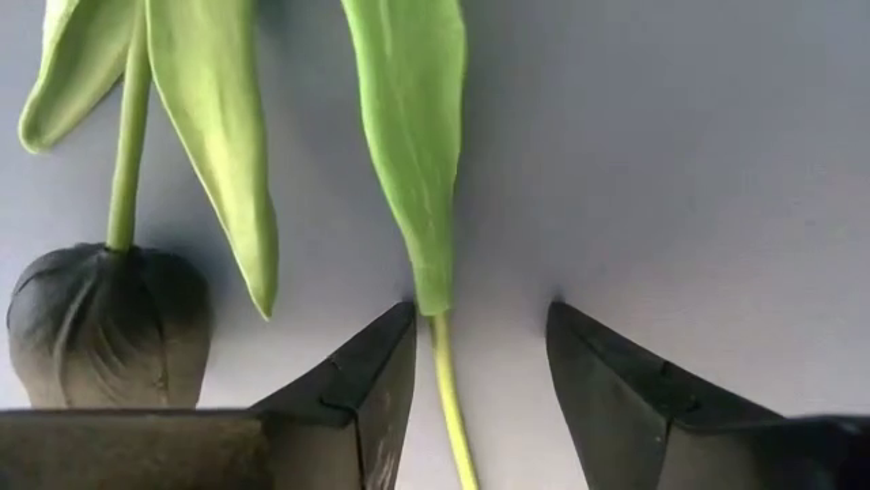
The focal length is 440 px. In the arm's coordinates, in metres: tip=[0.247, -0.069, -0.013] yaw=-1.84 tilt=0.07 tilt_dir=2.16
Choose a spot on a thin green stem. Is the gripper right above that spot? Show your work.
Thin green stem: pixel (449, 395)
Where the gripper would land: (482, 321)
Offset right in the image ≈ -0.008 m
Offset up in the image ≈ -0.022 m
Image right, in the arm's axes = (cos(yaw), sin(yaw)) = (cos(-1.84), sin(-1.84)) = (-0.266, -0.964)
Image up, in the arm's axes = (-sin(yaw), cos(yaw)) = (0.964, -0.266)
Move = offset right * image right + offset up * image up = -0.008 * (-0.266, -0.964) + (-0.022) * (0.964, -0.266) = (-0.019, 0.014) m
Target = tip + move = (0.247, -0.069) + (-0.019, 0.014) = (0.228, -0.055) m
Distance to move = sqrt((-0.019)^2 + 0.014^2) = 0.024 m
Lined up (within 0.02 m)? 0.024 >= 0.02, so no
